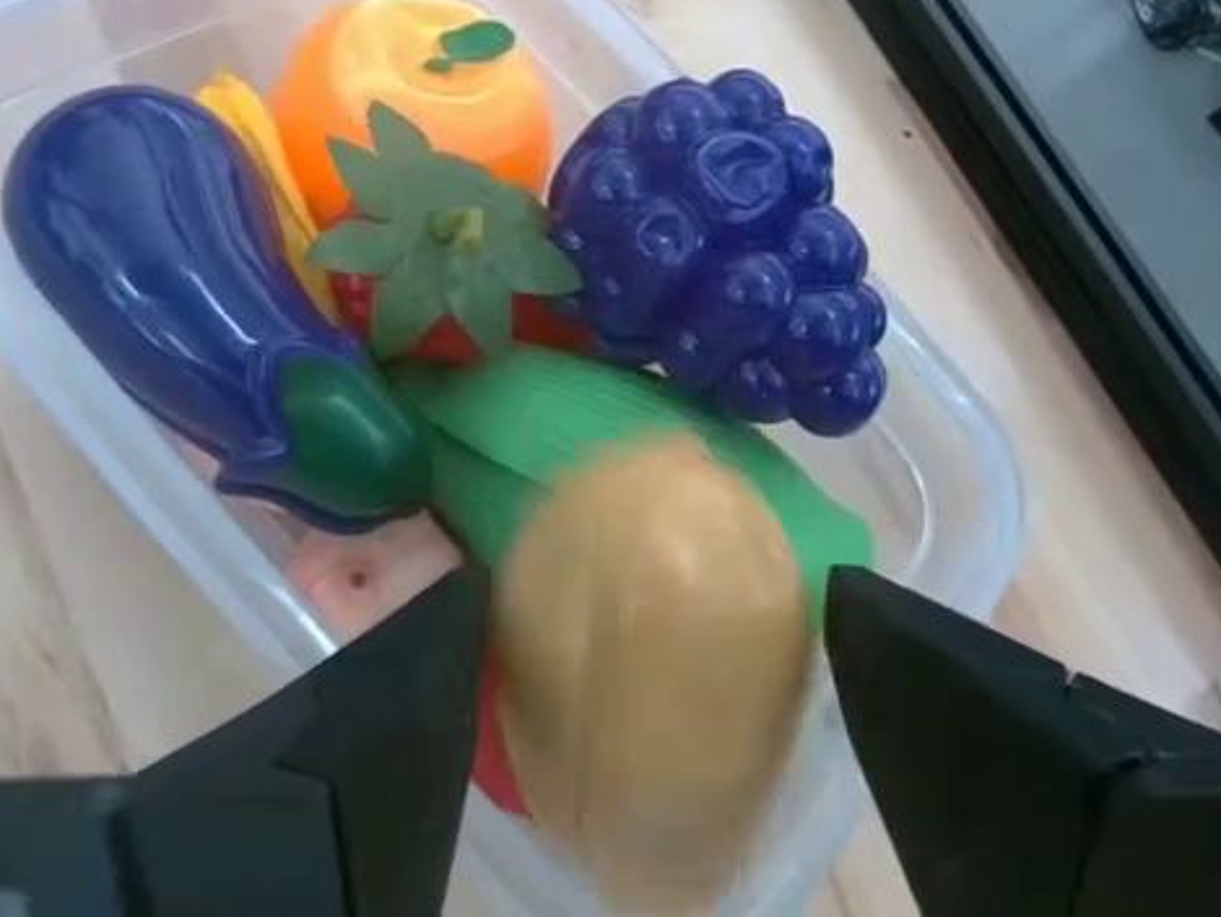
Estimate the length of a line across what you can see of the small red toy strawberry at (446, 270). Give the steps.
True size ≈ 4.0 cm
Edges: (351, 213), (580, 352)
Size in the image = √((580 - 351)² + (352 - 213)²) = 268 px
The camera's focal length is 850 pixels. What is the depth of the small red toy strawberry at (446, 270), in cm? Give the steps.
Distance from the camera = focal length · true size / size in the image = 850 · 4.0 / 268 = 12.7 cm
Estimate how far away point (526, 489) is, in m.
0.120
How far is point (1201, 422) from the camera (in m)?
0.242
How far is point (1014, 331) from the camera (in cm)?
25.0
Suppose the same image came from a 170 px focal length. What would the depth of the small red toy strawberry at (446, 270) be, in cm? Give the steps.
Distance from the camera = focal length · true size / size in the image = 170 · 4.0 / 268 = 2.5 cm
